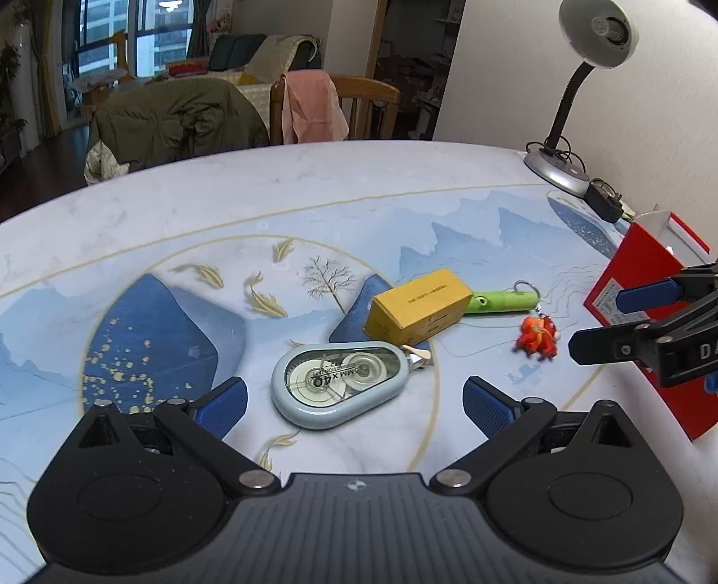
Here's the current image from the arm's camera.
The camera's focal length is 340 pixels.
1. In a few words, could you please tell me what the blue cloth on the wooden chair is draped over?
The chair's back, but the cloth is pink.
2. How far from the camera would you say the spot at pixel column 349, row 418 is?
17.9 cm
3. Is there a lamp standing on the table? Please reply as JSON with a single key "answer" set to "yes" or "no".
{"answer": "yes"}
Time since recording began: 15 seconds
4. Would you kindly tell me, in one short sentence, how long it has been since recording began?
It has been 15 seconds since recording began.
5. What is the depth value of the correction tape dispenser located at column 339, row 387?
18.5 cm
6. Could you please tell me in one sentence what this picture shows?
A black gripper with blue pads faces a patterned table holding several small objects, with chairs and a window in the room behind.
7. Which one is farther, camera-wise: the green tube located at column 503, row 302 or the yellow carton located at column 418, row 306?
the green tube
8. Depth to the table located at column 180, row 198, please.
32.7 cm
